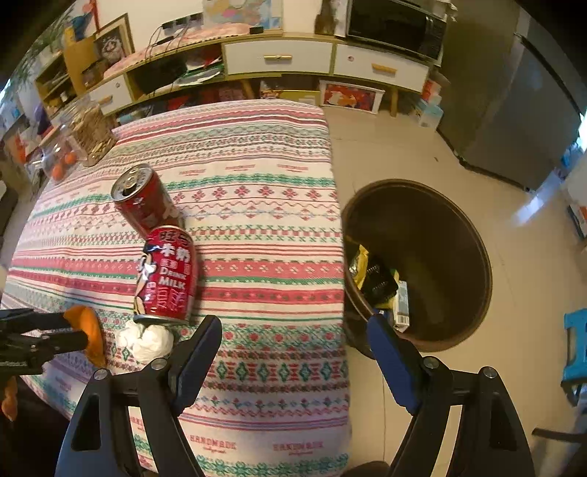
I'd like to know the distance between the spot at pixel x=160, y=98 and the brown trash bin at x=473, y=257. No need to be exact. 55 in
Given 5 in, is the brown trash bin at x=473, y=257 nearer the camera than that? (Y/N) N
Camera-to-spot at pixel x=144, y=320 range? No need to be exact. 6 in
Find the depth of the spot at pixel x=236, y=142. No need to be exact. 12 in
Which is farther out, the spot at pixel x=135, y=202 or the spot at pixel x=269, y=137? the spot at pixel x=269, y=137
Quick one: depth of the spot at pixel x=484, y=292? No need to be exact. 9 in
